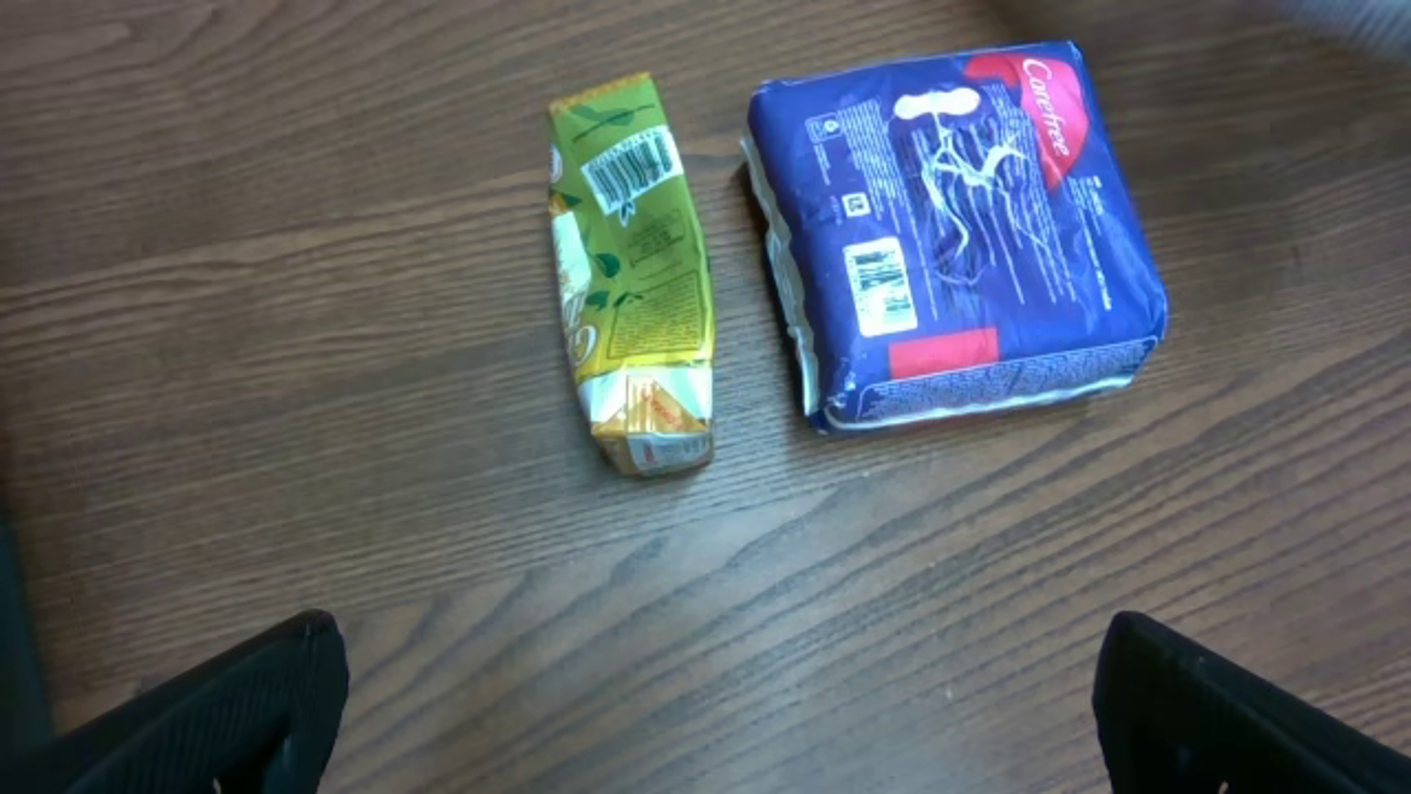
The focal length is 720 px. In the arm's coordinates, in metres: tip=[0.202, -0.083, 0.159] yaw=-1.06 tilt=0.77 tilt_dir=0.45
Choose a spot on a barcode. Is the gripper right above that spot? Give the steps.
Barcode: at (640, 164)
Going straight down, the gripper lands at: (674, 635)
Gap right in the picture ≈ -0.017 m
Gap up in the picture ≈ 0.152 m
Picture right, in the arm's axes = (cos(yaw), sin(yaw)) = (cos(-1.06), sin(-1.06)) = (0.489, -0.872)
Picture up, in the arm's axes = (-sin(yaw), cos(yaw)) = (0.872, 0.489)
Move = gap right × picture right + gap up × picture up = -0.017 × (0.489, -0.872) + 0.152 × (0.872, 0.489) = (0.124, 0.089) m
Goal = tip + move = (0.202, -0.083) + (0.124, 0.089) = (0.326, 0.006) m
Length of the move = √(0.124² + 0.089²) = 0.153 m
Lined up (within 0.02 m)? 0.153 ≥ 0.02, so no
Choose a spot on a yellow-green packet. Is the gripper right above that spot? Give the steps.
Yellow-green packet: at (629, 245)
Going straight down, the gripper lands at: (674, 635)
Gap right in the picture ≈ -0.019 m
Gap up in the picture ≈ 0.129 m
Picture right, in the arm's axes = (cos(yaw), sin(yaw)) = (cos(-1.06), sin(-1.06)) = (0.489, -0.872)
Picture up, in the arm's axes = (-sin(yaw), cos(yaw)) = (0.872, 0.489)
Move = gap right × picture right + gap up × picture up = -0.019 × (0.489, -0.872) + 0.129 × (0.872, 0.489) = (0.103, 0.080) m
Goal = tip + move = (0.202, -0.083) + (0.103, 0.080) = (0.305, -0.003) m
Length of the move = √(0.103² + 0.080²) = 0.130 m
Lined up (within 0.02 m)? 0.130 ≥ 0.02, so no
